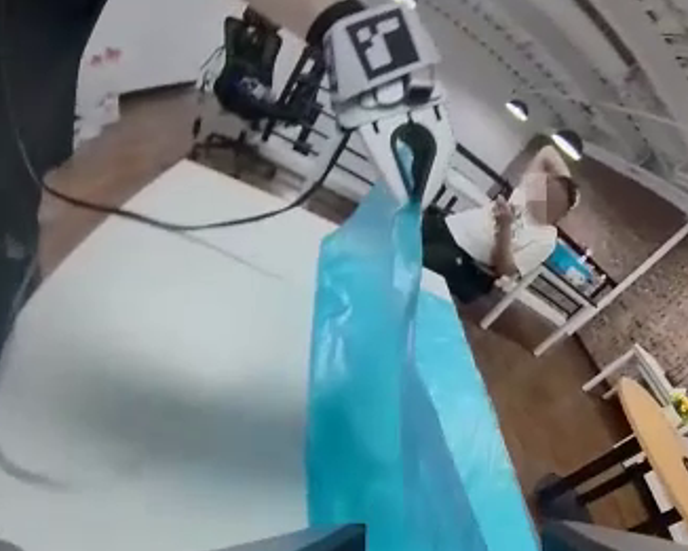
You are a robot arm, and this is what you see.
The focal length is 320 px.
Comparing pixel (285, 106) and pixel (507, 81), the smaller distance from the camera belongs to pixel (285, 106).
Pixel (676, 155) lies at roughly 9 feet from the camera.
Along the depth axis, pixel (233, 172) lies beyond pixel (440, 148) by 7 feet.
The straight-line distance between pixel (653, 125) and pixel (233, 172) is 15 feet.
The estimated depth of pixel (653, 125) from the camera is 9 feet.
From the look of it, pixel (659, 262) is 9 feet from the camera.
The straight-line distance between pixel (676, 155) and pixel (507, 81) is 12 feet.
The 3D distance between pixel (285, 106) and pixel (659, 262) comes to 14 feet.
